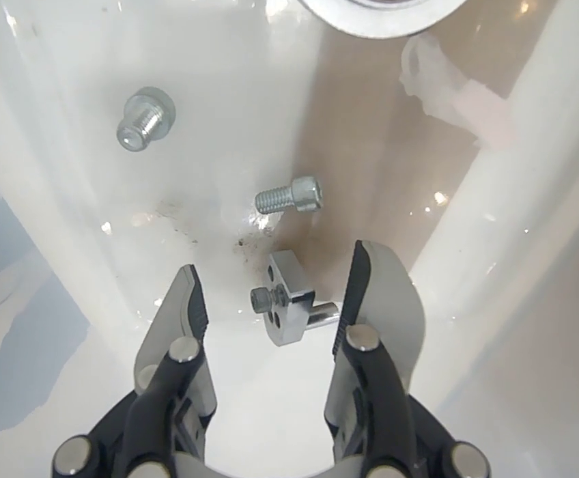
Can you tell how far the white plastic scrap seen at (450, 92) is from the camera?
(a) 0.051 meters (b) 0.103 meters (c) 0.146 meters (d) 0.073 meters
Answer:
(b) 0.103 meters
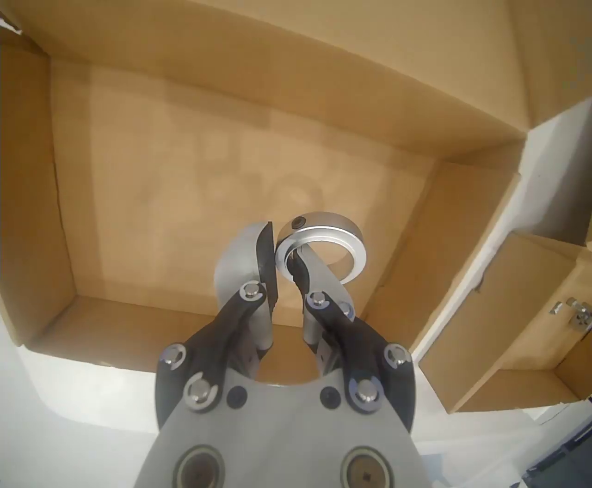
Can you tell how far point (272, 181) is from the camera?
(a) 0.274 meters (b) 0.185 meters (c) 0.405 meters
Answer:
(b) 0.185 meters
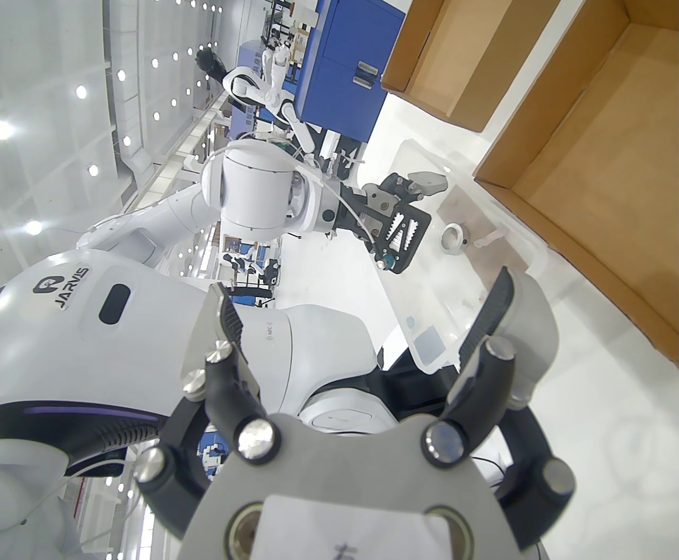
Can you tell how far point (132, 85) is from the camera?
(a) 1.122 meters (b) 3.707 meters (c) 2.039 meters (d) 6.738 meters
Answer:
(b) 3.707 meters
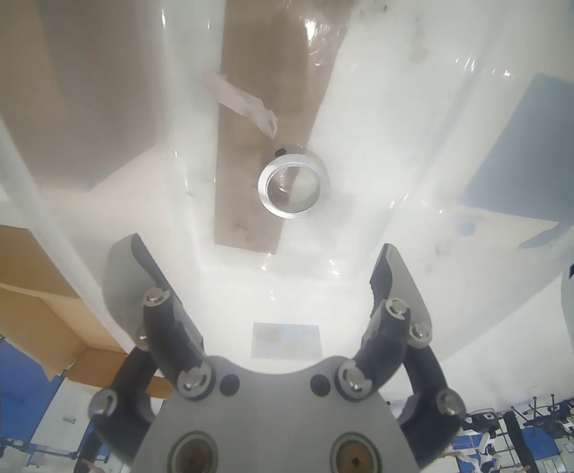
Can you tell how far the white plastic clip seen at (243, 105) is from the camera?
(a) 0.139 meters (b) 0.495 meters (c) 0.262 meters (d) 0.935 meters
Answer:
(a) 0.139 meters
